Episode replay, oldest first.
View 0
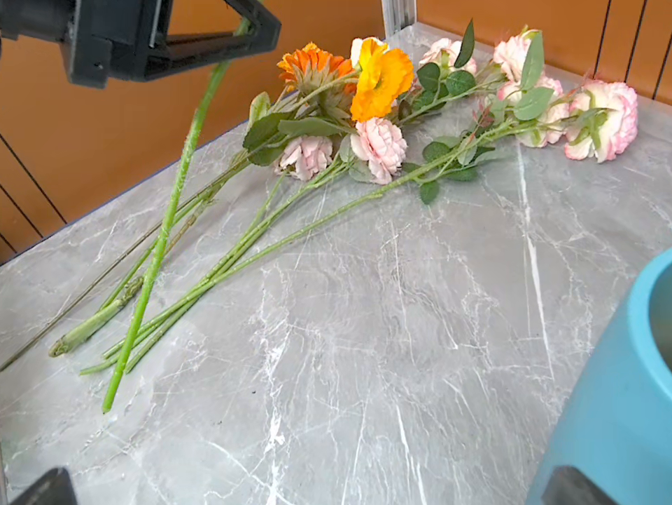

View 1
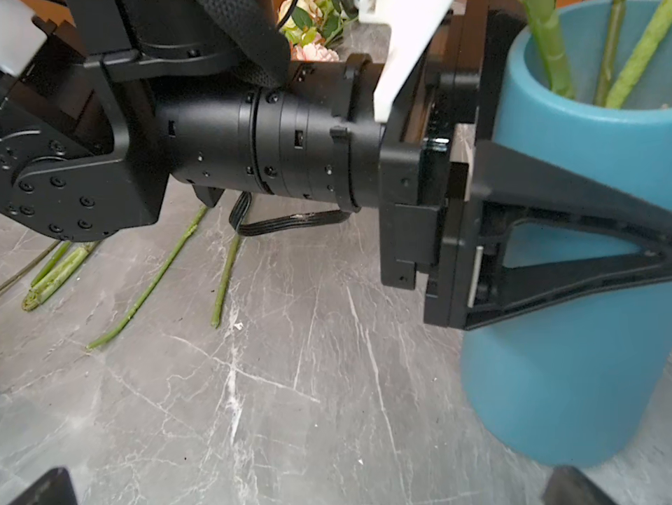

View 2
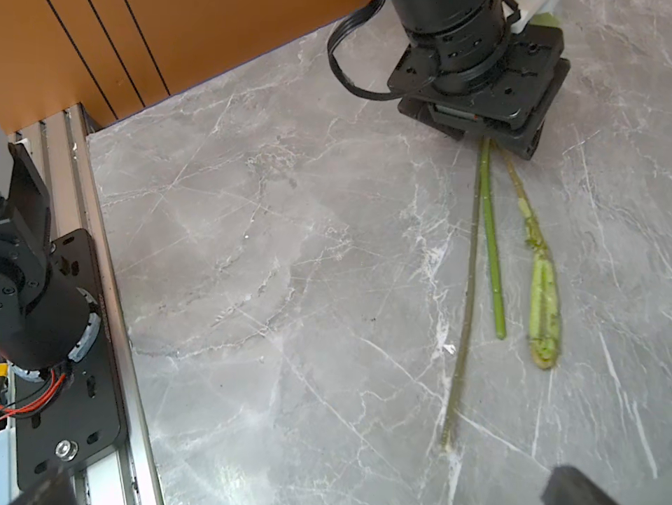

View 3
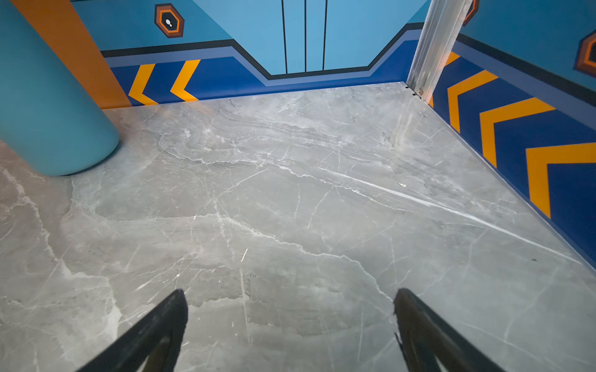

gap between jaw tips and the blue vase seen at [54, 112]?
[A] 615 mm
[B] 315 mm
B
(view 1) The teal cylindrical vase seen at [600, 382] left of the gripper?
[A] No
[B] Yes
A
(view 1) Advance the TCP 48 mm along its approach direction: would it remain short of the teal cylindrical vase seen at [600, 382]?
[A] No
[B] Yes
B
